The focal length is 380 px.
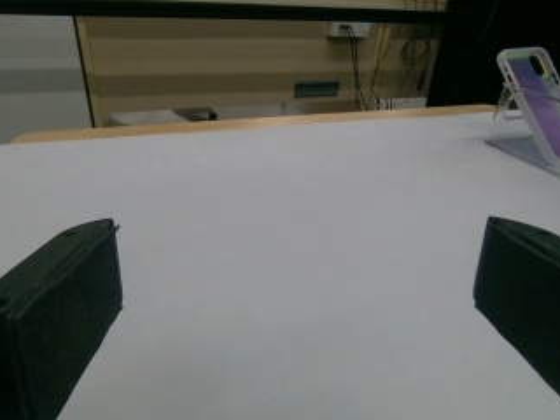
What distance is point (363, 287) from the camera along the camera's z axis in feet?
0.783

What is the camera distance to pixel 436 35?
67.24 inches

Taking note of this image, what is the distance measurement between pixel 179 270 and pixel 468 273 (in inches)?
7.48

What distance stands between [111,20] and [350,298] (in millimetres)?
1345

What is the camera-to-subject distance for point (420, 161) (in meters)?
0.422

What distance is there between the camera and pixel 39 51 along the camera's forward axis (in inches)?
46.06

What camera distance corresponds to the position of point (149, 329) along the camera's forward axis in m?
0.194

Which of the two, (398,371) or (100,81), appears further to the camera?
(100,81)

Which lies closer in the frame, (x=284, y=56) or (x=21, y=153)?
(x=21, y=153)

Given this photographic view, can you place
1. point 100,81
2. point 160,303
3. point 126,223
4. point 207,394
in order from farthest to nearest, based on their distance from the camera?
point 100,81 > point 126,223 > point 160,303 > point 207,394

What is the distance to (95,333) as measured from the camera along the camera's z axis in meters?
0.077

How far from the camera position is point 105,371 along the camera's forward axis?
17.1 cm

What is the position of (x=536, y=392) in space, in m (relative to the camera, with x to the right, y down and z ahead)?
(0.120, 0.086, 0.186)

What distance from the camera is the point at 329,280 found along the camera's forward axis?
241mm

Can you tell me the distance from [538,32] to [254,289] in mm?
1343

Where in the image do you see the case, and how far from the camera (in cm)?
[543,107], 43.6 cm

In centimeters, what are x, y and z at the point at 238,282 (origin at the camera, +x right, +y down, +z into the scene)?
(-2.6, 4.5, 23.2)

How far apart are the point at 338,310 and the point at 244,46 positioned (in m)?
1.397
